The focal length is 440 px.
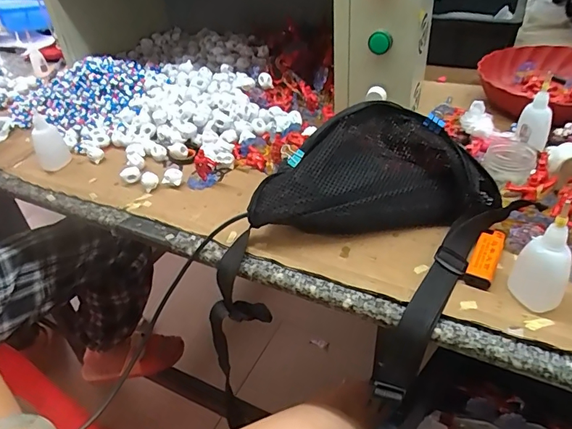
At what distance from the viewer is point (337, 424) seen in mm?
511

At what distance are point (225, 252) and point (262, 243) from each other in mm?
42

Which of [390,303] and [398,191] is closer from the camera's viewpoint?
[390,303]

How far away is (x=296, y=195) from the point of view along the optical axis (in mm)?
461

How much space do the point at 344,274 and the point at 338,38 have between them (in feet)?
1.22

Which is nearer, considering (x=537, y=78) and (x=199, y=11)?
(x=537, y=78)

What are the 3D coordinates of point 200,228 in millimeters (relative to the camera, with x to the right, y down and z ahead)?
(-100, 16, 518)

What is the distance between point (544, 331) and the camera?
0.37 m

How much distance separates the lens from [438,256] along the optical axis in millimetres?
426

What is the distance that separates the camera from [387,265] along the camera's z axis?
17.48 inches

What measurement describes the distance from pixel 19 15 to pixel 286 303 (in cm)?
116.0

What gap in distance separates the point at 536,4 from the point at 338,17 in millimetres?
831

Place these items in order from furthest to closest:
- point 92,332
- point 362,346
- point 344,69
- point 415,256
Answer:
point 362,346
point 92,332
point 344,69
point 415,256

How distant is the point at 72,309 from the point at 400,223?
39.17 inches

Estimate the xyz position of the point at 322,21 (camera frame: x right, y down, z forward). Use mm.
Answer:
(62, -323, 744)

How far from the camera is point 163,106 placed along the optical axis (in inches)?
28.32

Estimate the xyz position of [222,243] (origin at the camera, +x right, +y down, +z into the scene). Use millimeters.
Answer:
(-72, 32, 500)

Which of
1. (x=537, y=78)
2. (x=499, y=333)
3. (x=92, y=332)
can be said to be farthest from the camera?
(x=92, y=332)

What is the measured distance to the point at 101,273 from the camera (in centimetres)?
85.3

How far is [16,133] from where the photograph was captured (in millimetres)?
790

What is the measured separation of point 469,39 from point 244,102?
0.47 m

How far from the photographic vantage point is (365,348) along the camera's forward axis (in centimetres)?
122.7

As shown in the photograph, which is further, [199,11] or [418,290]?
[199,11]
